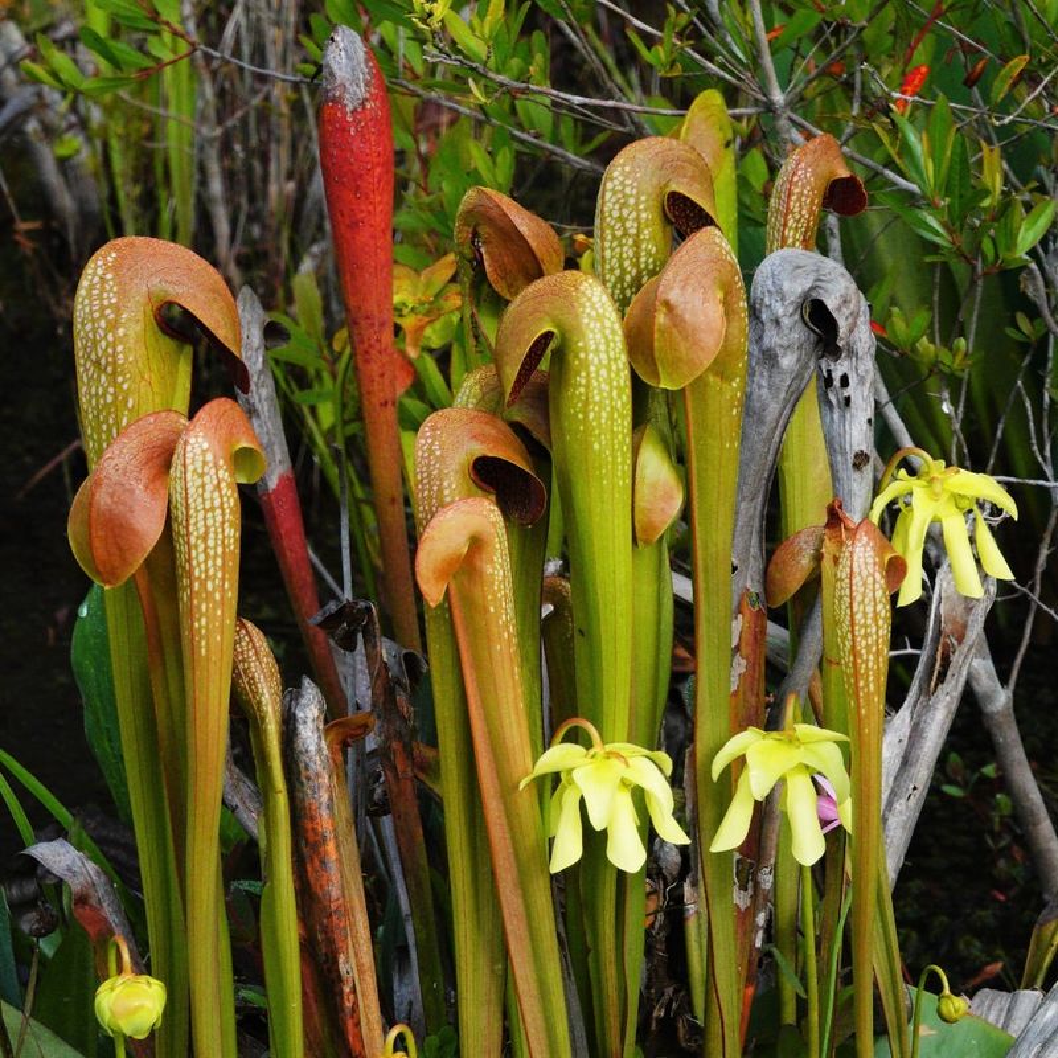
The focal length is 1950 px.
[request] real length of the hooded pitcher plant at (628, 262)? Round it.
[reply] Roughly 31 centimetres.
[request] Could you tell me the width of the weathered driftwood at (927, 712)? Round it.
[reply] About 2 centimetres.
[request] If I drew a straight line from the weathered driftwood at (927, 712) to the pitcher plant tube at (366, 286), how long would it be? Round it.
[reply] The distance is about 29 centimetres.
